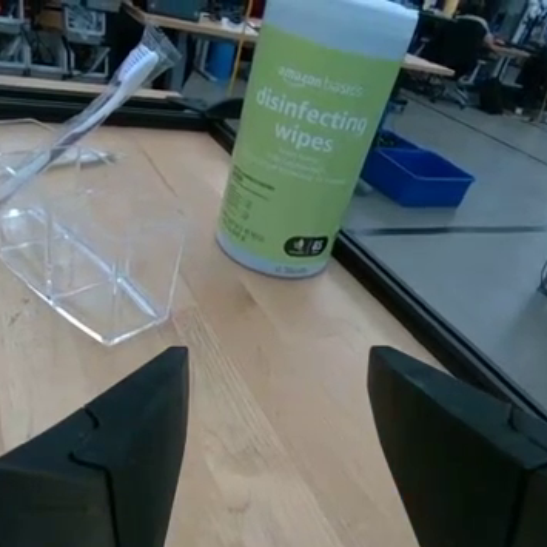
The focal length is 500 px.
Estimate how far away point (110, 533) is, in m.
0.06
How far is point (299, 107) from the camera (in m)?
0.34
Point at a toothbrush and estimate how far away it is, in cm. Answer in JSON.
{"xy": [140, 62], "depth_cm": 33.2}
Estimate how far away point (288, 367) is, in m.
0.33
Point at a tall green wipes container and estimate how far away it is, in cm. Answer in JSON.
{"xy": [332, 40], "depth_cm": 31.7}
